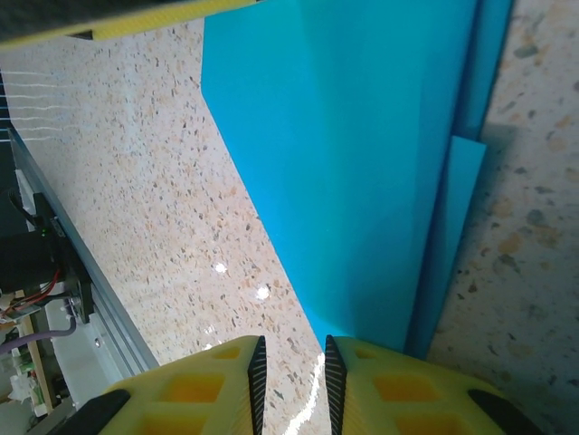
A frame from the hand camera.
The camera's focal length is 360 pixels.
Is the spot at (223, 185) located more distant from the camera compared to the paper seen at (362, 136)? (yes/no) Yes
Say the depth of the spot at (521, 302). 0.07 metres
distance camera the spot at (502, 234) 0.07 metres
Quick sanity check: the spot at (92, 314) more than 0.61 metres out from the camera? (yes/no) No
Who's closer to the camera, the spot at (300, 166) or the spot at (480, 184)? The spot at (480, 184)
distance camera the spot at (393, 62) 0.07 metres
From the paper seen at (362, 136), how far is the spot at (502, 234)? 0.04 metres
